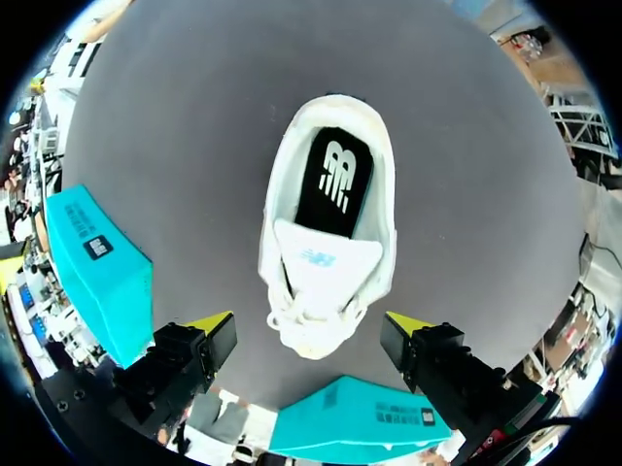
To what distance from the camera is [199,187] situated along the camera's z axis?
23.4 centimetres

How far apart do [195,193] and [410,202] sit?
0.27m

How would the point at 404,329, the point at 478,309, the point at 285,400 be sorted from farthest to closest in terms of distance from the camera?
the point at 285,400 → the point at 478,309 → the point at 404,329

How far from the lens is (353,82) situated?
0.17 m

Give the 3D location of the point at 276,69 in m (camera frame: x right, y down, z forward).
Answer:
(-0.037, -0.192, 0.174)

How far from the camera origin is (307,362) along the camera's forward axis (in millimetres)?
317

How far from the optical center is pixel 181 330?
6.6 centimetres

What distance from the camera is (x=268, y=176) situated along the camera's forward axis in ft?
0.72

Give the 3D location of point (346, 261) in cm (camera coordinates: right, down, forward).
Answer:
(2.3, 1.5, 12.6)

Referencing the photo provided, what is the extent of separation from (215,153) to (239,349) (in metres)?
0.34

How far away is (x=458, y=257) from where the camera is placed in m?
0.22

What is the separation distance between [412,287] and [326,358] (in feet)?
0.62

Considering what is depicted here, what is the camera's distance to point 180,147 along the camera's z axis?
0.22 m

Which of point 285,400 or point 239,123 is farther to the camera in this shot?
point 285,400

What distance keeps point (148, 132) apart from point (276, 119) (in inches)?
8.58

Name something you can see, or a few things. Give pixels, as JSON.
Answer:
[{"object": "tongue", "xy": [326, 263]}]

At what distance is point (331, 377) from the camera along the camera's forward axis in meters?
0.33

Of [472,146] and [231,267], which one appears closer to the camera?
[472,146]
